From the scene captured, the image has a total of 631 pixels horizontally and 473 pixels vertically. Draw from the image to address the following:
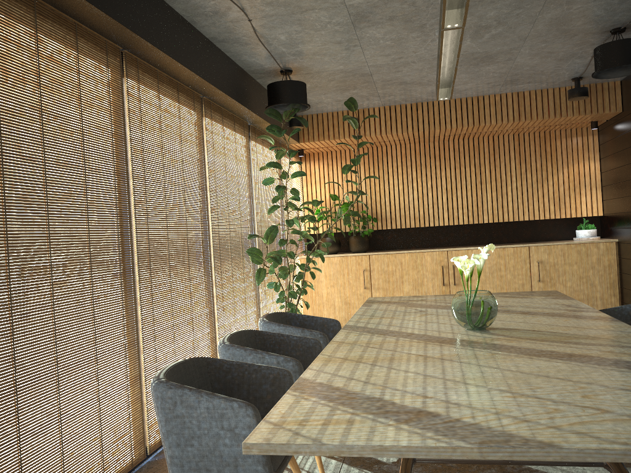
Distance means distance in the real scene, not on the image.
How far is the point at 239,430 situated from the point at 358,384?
63 centimetres

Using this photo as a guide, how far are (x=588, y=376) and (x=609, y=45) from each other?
14.2ft

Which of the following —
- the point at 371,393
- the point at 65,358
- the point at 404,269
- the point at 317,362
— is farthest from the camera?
the point at 404,269

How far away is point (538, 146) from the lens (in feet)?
29.2

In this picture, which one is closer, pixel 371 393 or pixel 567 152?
pixel 371 393

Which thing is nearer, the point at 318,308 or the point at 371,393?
the point at 371,393

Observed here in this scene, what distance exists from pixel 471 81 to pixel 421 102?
3.63 feet

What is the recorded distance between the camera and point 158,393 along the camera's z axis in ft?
8.84

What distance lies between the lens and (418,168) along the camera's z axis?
30.5ft

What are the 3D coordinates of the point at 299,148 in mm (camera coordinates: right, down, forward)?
(-261, -1457, 9068)

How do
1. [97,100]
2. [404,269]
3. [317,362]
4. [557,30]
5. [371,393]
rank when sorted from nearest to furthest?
[371,393]
[317,362]
[97,100]
[557,30]
[404,269]

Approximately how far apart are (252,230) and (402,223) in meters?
3.43

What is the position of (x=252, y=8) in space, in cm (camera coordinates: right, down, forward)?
(-51, -188, 449)

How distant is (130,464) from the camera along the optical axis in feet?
12.6

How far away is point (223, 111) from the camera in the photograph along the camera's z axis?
19.9 feet

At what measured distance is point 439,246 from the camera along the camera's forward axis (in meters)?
9.43

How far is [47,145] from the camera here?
10.5 ft

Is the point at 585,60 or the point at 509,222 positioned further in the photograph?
the point at 509,222

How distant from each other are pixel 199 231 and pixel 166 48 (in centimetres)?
187

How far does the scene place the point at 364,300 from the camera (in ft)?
29.2

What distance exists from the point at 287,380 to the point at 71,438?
133 cm

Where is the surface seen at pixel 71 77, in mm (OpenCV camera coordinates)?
(-1537, -998, 3438)

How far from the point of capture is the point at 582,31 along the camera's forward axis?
5.53 metres
